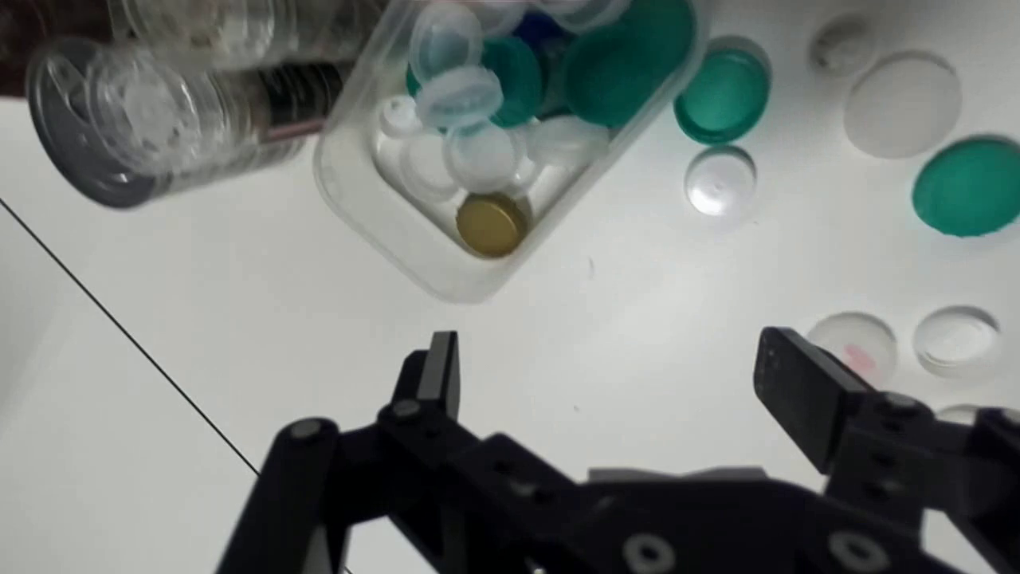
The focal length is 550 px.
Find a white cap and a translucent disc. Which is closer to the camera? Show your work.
White cap: pixel (721, 182), depth: about 26.1 cm
Translucent disc: pixel (903, 104), depth: about 22.8 cm
Comparison: 22.8 < 26.1
Closer to the camera: translucent disc
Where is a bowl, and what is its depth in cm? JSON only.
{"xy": [390, 227], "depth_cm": 31.6}
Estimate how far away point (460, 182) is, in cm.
29.2
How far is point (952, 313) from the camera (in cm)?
25.5
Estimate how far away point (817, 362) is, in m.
0.132
